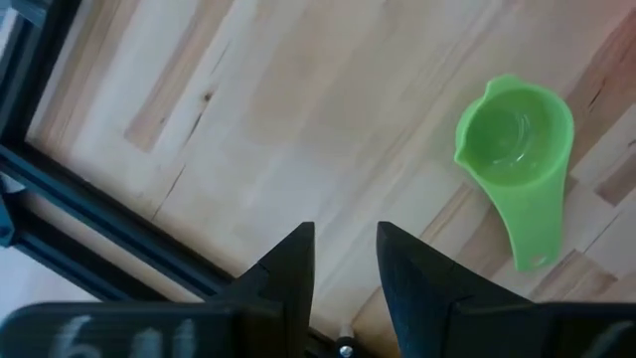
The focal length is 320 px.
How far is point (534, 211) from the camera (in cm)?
20.8
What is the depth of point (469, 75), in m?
0.221
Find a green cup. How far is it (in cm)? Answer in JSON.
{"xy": [517, 140], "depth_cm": 22.3}
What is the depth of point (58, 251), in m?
0.258
